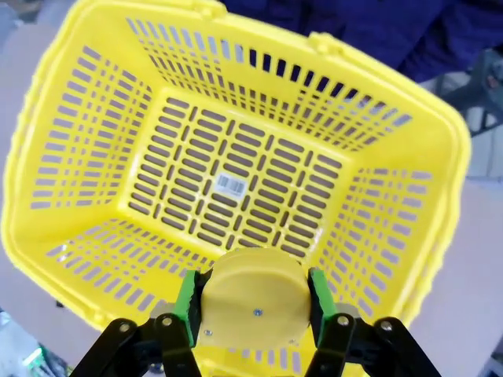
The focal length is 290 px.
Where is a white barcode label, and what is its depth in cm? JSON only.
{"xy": [231, 182], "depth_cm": 36.2}
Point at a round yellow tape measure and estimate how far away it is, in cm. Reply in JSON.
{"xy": [253, 292], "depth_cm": 12.0}
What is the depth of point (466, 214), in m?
0.355
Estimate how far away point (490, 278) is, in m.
0.359
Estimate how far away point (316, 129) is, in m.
0.314
